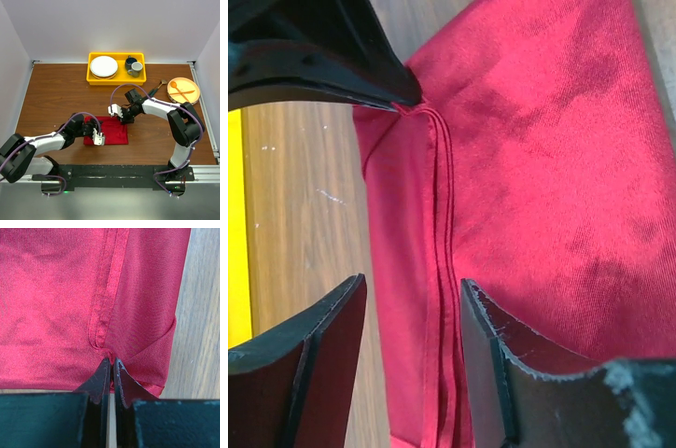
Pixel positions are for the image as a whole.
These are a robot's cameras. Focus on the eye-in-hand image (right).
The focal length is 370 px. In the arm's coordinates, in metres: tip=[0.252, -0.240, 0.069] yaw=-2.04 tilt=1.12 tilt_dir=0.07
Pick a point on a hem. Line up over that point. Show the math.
Hem: at (441, 233)
Going straight down, the gripper lands at: (484, 279)
Gap right in the picture ~ -0.026 m
Gap up in the picture ~ 0.023 m
Picture right, in the arm's axes = (cos(yaw), sin(yaw)) = (cos(-2.04), sin(-2.04)) = (-0.452, -0.892)
Picture up, in the arm's axes = (-sin(yaw), cos(yaw)) = (0.892, -0.452)
Move = gap right * picture right + gap up * picture up = -0.026 * (-0.452, -0.892) + 0.023 * (0.892, -0.452) = (0.032, 0.013) m
New position = tip + move = (0.252, -0.240) + (0.032, 0.013) = (0.284, -0.227) m
Distance to move = sqrt(0.032**2 + 0.013**2) = 0.035 m
Lined up before moving (within 0.02 m)? 0.035 >= 0.02, so no
